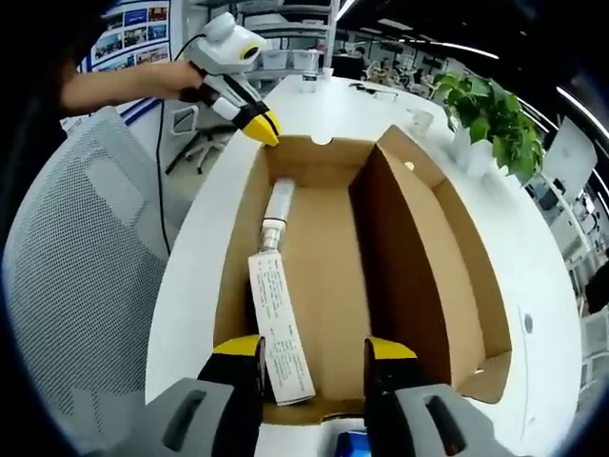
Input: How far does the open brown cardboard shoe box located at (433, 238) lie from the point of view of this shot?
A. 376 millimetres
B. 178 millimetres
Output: B
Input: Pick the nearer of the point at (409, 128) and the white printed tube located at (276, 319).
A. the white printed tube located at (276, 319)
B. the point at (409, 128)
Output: A
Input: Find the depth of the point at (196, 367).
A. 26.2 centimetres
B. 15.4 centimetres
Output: B
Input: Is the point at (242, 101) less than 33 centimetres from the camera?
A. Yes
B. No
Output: A
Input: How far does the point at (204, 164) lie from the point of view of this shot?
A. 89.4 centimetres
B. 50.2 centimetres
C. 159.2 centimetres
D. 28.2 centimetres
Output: C
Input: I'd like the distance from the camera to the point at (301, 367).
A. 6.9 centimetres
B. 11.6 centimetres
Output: B
